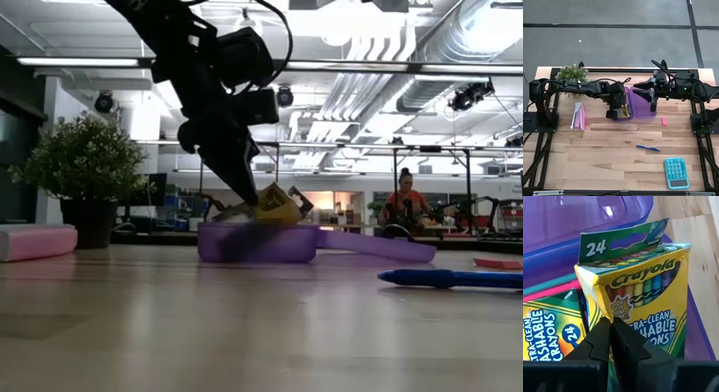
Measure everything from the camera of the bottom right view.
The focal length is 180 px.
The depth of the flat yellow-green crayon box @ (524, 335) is five inches.
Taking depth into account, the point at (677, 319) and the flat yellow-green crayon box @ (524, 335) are five inches apart.
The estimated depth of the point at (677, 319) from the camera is five inches.
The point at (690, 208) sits eight inches from the camera.
